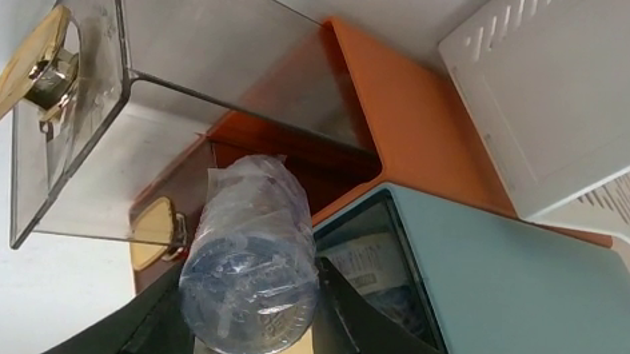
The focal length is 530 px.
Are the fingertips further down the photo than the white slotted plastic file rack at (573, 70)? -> Yes.
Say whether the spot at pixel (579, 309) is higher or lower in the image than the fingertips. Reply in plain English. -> The spot at pixel (579, 309) is lower in the image.
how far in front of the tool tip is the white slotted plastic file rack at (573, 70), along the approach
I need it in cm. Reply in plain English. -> 7.4 centimeters in the pointing direction.
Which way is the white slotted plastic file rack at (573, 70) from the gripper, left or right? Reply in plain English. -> I'm going with right.
